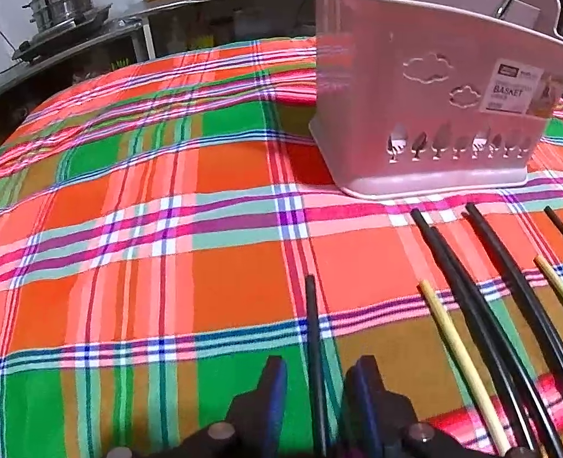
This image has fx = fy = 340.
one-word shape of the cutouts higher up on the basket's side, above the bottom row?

cloud

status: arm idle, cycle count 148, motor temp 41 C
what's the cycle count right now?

The cycle count is 148.

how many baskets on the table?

just one

What's the depth of the surface at (46, 149) in this frame? Use a full sentence.

The picture puts the surface at (46, 149) at a depth of 10.3 in.

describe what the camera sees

A pink plastic basket and several black and tan sticks sit on a colorful plaid cloth, with dark gripper fingers at the bottom edge.

